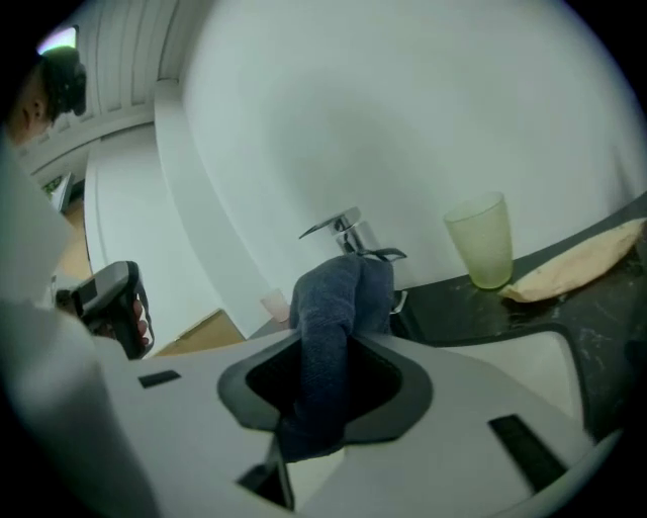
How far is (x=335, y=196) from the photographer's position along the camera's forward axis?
281mm

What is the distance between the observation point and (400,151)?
0.18m

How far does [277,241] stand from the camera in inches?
18.49

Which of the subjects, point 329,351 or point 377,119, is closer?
point 329,351

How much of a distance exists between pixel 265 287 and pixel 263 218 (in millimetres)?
326

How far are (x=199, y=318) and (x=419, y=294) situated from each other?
101.7 centimetres

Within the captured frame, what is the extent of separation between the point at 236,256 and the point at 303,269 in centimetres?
35.0

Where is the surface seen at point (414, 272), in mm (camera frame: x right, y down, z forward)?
(165, 30, 253)

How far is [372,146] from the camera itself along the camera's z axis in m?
0.20

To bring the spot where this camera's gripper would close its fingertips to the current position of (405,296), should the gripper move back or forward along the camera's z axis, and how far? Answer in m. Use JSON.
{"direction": "forward", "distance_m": 0.104}

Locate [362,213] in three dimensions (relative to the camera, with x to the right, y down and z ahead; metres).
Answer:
(0.069, -0.076, 0.265)

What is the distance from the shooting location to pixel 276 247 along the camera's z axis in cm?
48.7

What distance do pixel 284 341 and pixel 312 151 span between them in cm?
30.9

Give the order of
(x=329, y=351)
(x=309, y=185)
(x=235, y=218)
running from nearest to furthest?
(x=329, y=351) → (x=309, y=185) → (x=235, y=218)

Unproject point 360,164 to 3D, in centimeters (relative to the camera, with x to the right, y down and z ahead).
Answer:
(5.9, -15.0, 22.4)

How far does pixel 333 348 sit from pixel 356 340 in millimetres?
14

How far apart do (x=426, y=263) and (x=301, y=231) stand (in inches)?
11.26

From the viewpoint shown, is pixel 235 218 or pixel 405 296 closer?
pixel 405 296

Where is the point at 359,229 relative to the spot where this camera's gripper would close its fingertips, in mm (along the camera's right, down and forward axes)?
(54, -89, 93)

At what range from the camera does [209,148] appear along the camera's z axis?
47.6 cm

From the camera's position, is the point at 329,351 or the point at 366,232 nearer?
the point at 329,351

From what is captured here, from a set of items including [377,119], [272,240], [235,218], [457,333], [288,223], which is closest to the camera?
[457,333]

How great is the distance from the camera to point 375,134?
0.611 feet

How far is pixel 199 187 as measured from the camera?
55.7cm

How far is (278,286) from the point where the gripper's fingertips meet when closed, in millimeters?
554

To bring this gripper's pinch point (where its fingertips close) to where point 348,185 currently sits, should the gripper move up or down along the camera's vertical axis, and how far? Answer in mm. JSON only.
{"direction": "up", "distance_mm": 178}

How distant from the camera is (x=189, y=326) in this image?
2.079 feet
